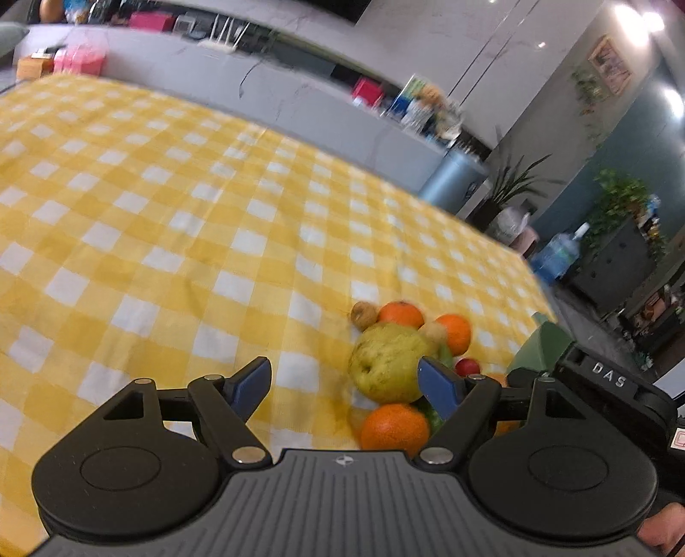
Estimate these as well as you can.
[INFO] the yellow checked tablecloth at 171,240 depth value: 236 mm
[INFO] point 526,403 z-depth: 85 mm
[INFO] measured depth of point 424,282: 389 mm
